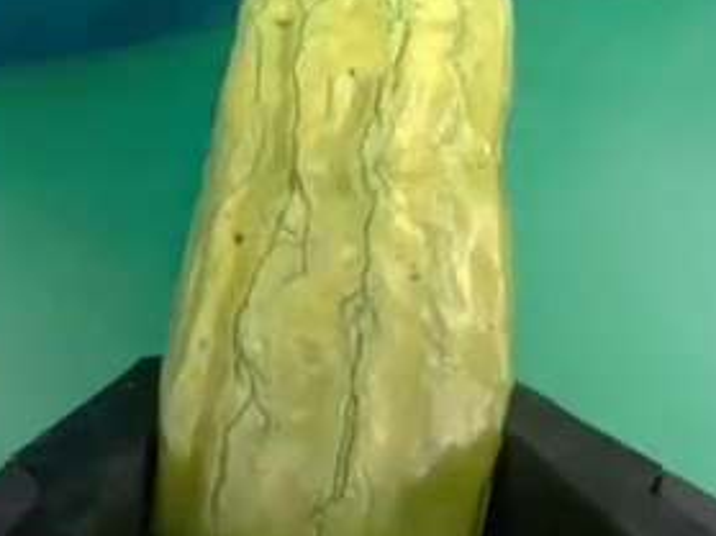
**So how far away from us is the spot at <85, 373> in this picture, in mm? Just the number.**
139

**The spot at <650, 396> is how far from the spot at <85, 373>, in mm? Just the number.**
107

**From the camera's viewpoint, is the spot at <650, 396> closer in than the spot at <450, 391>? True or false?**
False.

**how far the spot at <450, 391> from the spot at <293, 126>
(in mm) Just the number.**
32

